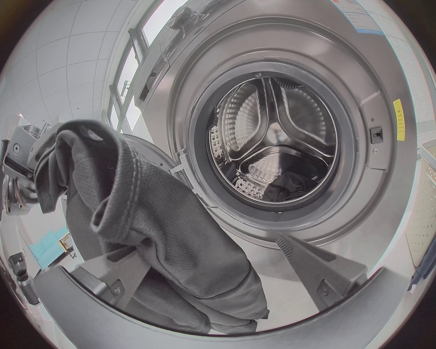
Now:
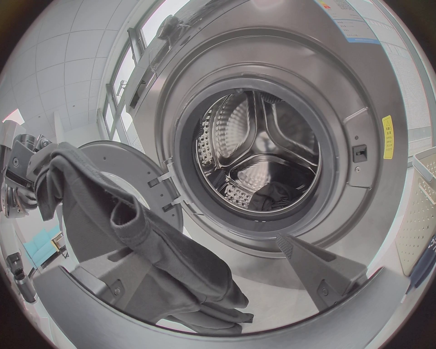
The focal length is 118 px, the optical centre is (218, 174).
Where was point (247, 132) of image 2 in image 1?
[258, 124]
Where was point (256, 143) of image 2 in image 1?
[267, 134]
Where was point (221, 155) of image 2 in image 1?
[231, 149]
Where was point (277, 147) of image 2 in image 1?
[289, 138]
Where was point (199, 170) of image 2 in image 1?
[212, 162]
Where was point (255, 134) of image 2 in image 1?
[267, 125]
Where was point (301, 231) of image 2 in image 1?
[319, 220]
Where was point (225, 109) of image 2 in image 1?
[234, 103]
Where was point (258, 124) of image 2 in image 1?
[269, 115]
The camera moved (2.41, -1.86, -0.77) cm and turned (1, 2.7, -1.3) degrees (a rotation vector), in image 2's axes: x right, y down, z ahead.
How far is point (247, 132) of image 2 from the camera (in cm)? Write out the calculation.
Same point in image 1: (258, 124)
Lens distortion: small
Corrected for the turn = (258, 124) rotated by (-1, -2.7, 1.3) degrees = (253, 128)
Parallax in x = 253 - 247 = 6 px, too small to triangulate
Estimated depth: about 44.0 cm
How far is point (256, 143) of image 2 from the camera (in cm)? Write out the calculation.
Same point in image 1: (267, 134)
Lens distortion: small
Corrected for the turn = (267, 134) rotated by (-1, -2.7, 1.3) degrees = (261, 138)
Parallax in x = 261 - 256 = 5 px, too small to triangulate
Estimated depth: about 43.3 cm
